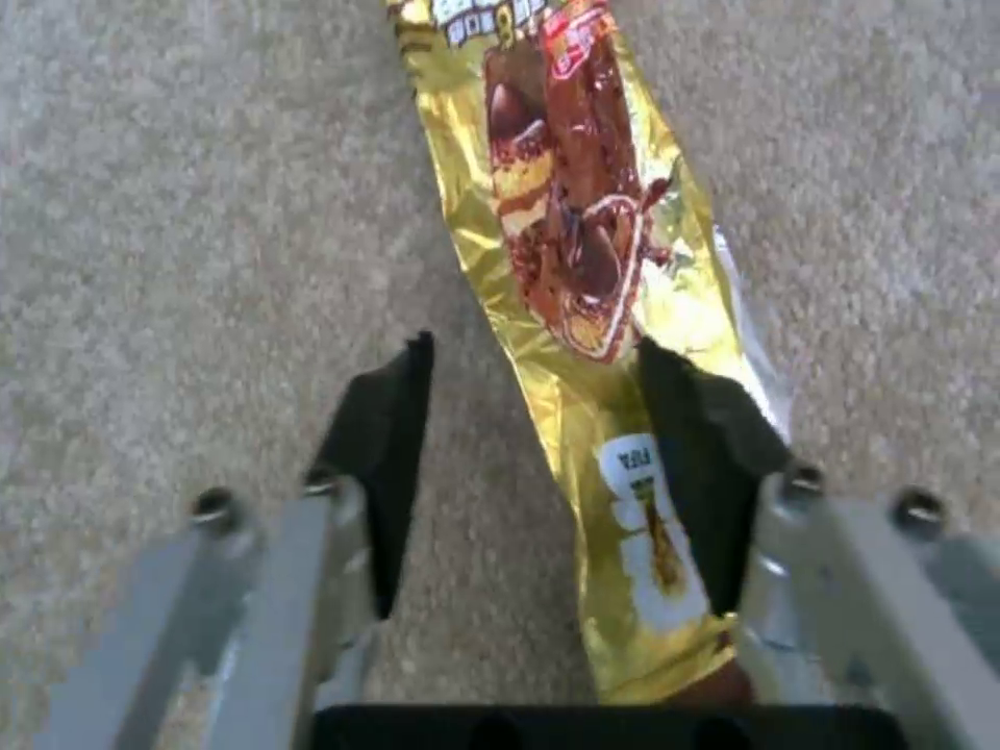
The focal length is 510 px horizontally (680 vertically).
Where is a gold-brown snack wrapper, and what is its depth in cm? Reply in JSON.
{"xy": [592, 248], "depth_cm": 13.4}
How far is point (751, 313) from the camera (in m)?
0.137
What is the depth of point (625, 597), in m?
0.102
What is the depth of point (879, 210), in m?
0.144
